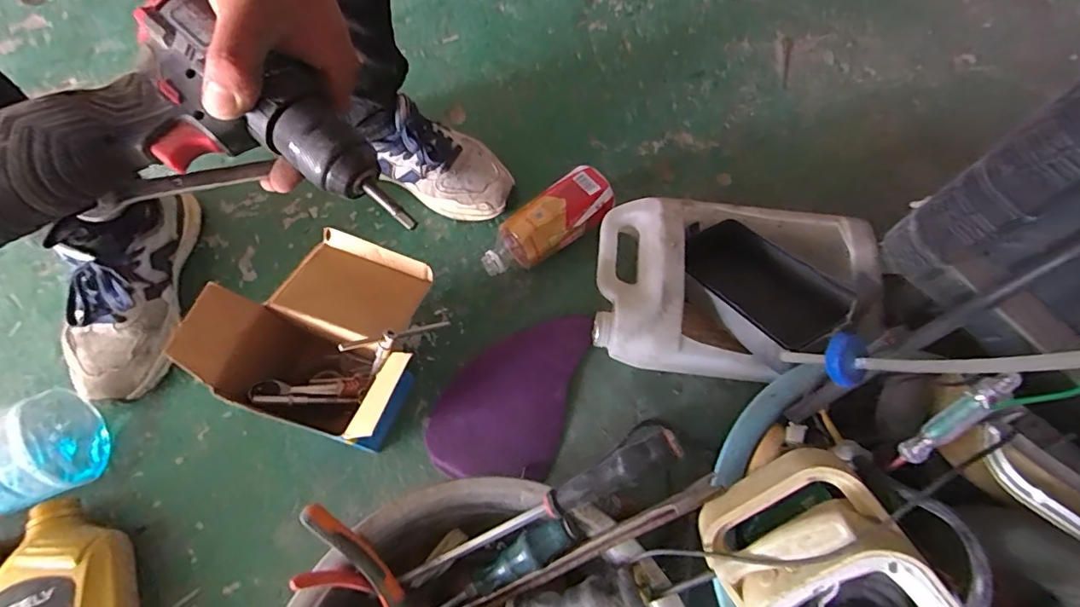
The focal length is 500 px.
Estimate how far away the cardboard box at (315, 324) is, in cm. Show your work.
Opposite edges: (194, 300), (412, 382)
Physical size across the view ~ 24.3 cm
Size in pixels = sqrt((412 - 194)**2 + (382 - 300)**2) = 233 px
Depth = focal length * physical size / size in pixels = 500 * 24.3 / 233 = 52.1 cm
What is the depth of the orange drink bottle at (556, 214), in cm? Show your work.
Opposite edges: (485, 270), (609, 182)
Physical size across the view ~ 18.8 cm
Size in pixels = sqrt((609 - 485)**2 + (270 - 182)**2) = 152 px
Depth = focal length * physical size / size in pixels = 500 * 18.8 / 152 = 61.8 cm
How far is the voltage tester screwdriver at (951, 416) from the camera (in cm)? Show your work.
Opposite edges: (892, 462), (1021, 377)
Physical size across the view ~ 9.8 cm
Size in pixels = sqrt((1021 - 892)**2 + (462 - 377)**2) = 154 px
Depth = focal length * physical size / size in pixels = 500 * 9.8 / 154 = 31.8 cm
